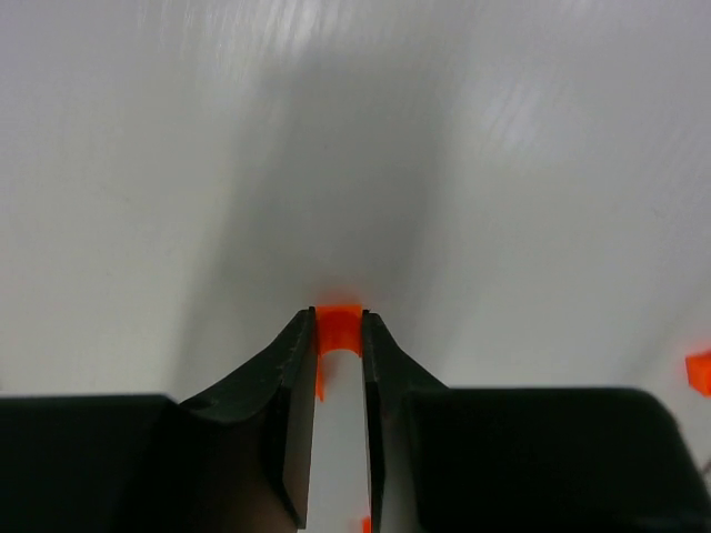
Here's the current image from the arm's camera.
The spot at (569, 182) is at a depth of 0.144 m.
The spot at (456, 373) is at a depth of 0.172 m.
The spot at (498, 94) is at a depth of 0.132 m.
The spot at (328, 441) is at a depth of 0.182 m.
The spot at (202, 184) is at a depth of 0.136 m.
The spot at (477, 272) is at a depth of 0.155 m.
